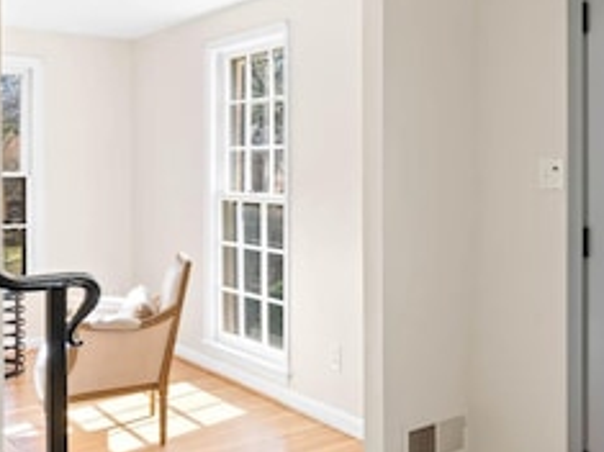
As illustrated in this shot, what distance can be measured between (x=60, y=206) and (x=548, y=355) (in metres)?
4.33

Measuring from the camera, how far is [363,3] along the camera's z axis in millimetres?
3170

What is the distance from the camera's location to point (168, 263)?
612 centimetres

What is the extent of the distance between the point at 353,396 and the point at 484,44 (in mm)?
2031

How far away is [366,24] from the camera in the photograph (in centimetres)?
316

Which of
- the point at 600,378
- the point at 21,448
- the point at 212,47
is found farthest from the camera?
the point at 212,47

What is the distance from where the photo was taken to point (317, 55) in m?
4.40

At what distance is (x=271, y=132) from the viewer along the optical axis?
16.4 feet

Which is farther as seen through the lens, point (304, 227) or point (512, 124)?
point (304, 227)

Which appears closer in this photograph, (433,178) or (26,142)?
(433,178)

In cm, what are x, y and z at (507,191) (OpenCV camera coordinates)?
(87, -15, 316)

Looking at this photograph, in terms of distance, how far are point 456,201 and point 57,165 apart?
3873 millimetres

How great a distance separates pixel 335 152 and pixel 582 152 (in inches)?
68.4

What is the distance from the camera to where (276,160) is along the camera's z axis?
4953 mm

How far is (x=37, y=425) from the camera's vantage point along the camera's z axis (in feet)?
15.2

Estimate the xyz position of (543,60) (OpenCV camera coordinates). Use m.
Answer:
(0.97, -0.66, 2.95)

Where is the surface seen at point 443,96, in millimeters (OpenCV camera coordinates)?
(609, -553, 3221)

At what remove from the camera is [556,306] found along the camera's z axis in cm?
296

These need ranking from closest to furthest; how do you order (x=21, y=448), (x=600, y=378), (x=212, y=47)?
(x=600, y=378) → (x=21, y=448) → (x=212, y=47)

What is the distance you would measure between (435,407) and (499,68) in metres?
1.47

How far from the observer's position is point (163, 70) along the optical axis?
6117mm

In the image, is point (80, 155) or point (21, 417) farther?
point (80, 155)

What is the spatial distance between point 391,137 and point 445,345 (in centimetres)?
94
